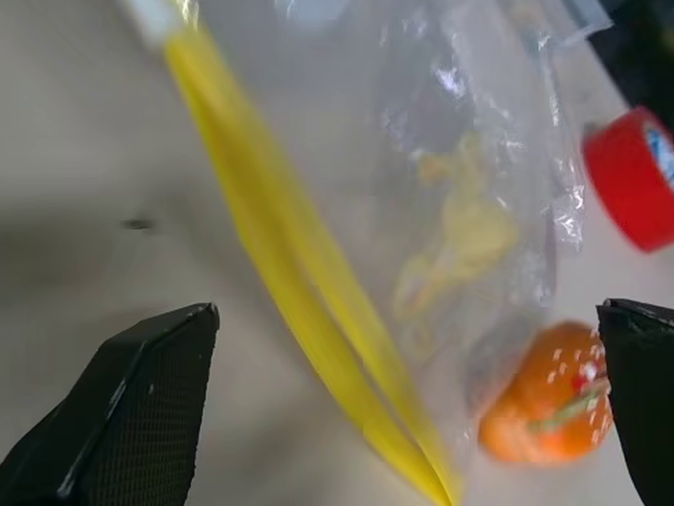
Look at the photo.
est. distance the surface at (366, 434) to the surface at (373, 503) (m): 0.018
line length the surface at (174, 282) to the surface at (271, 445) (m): 0.045
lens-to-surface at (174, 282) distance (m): 0.130
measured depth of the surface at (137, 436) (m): 0.067
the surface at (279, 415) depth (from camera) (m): 0.134
